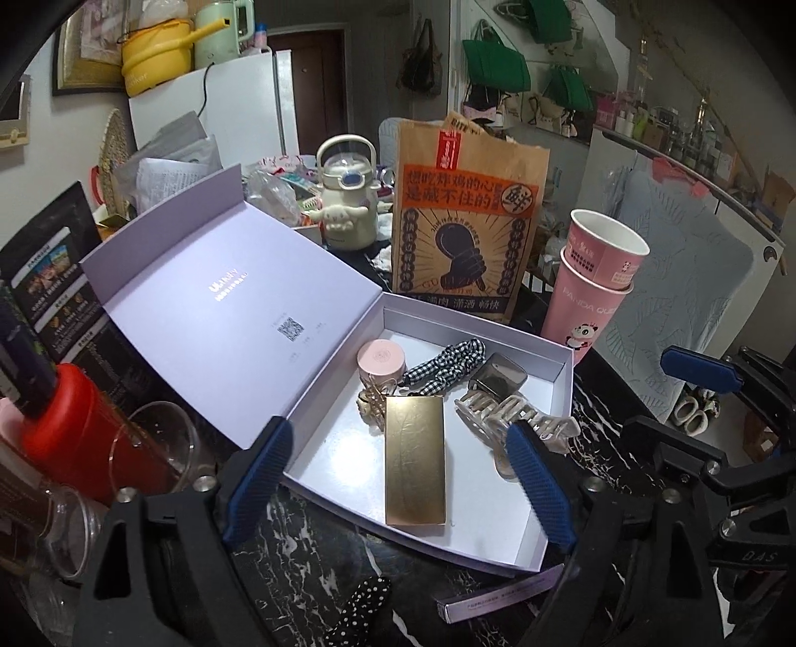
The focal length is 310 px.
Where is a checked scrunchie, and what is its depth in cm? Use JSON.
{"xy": [443, 366], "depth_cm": 31.6}
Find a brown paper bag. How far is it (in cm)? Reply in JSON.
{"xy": [468, 224], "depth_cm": 29.6}
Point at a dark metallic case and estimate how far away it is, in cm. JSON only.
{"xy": [500, 378], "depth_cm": 28.5}
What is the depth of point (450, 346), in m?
0.328
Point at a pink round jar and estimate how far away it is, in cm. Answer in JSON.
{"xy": [381, 360], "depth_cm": 31.9}
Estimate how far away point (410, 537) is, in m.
0.170
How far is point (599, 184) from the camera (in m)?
1.217
